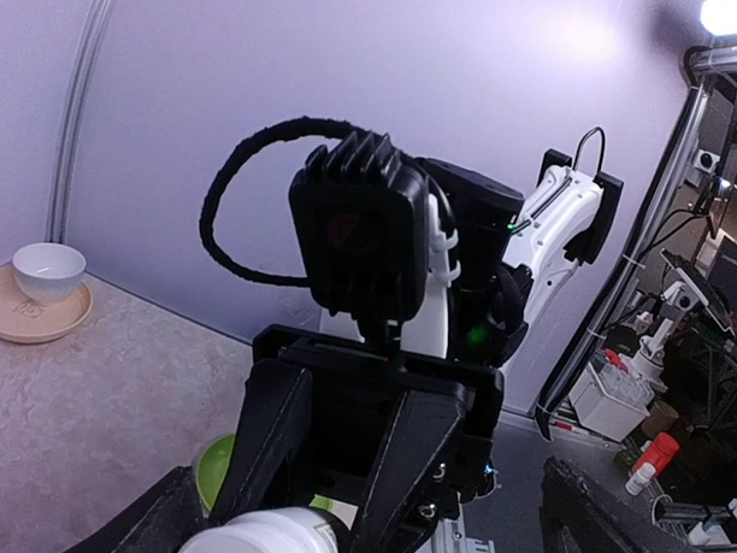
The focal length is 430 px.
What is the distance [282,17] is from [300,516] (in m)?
0.67

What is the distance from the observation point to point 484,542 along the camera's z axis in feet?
1.44

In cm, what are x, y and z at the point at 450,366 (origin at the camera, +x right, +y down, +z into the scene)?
(3.0, 3.3, 15.0)

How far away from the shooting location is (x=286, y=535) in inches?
3.22

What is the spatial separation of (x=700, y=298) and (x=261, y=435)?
0.69 meters

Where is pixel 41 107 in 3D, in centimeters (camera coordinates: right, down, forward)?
(-55.6, -28.9, 53.5)

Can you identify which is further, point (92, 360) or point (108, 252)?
point (108, 252)

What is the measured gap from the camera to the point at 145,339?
0.56 metres

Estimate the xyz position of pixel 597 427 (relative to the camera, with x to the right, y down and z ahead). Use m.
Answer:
(0.477, 0.311, 0.759)

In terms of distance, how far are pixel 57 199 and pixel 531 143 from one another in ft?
2.82

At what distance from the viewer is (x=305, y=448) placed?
5.70 inches

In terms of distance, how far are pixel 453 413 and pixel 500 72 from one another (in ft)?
1.95

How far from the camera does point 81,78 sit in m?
0.59

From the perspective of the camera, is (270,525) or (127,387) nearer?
(270,525)

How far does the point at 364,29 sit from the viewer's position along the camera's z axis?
566mm

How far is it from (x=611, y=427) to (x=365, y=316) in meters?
0.86

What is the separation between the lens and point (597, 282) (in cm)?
67.2

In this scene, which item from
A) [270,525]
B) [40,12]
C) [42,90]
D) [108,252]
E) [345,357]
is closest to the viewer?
[270,525]

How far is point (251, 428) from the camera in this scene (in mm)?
123

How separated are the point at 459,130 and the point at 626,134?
0.29m

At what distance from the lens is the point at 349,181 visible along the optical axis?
102 mm

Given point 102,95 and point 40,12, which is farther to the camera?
point 102,95

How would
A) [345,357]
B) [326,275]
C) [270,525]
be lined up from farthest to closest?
[345,357] > [326,275] > [270,525]
